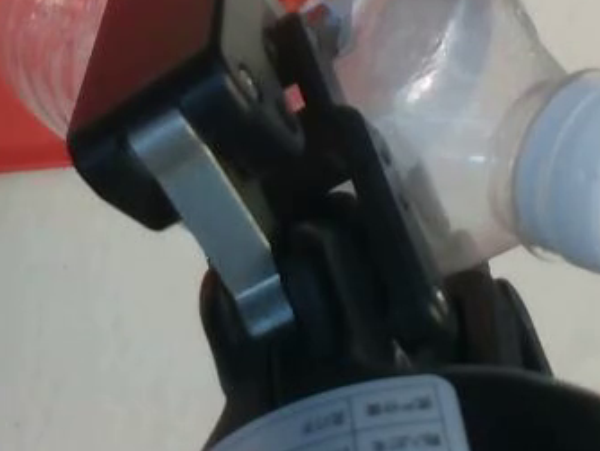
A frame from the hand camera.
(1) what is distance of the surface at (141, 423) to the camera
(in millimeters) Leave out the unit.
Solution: 605
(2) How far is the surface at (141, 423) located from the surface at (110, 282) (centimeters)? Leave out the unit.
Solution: 9.0
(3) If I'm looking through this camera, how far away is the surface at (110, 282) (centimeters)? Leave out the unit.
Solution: 56.7
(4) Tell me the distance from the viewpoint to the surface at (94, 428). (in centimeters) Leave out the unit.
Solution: 59.5
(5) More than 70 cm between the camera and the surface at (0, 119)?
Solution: no
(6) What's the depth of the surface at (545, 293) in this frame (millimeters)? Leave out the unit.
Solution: 680
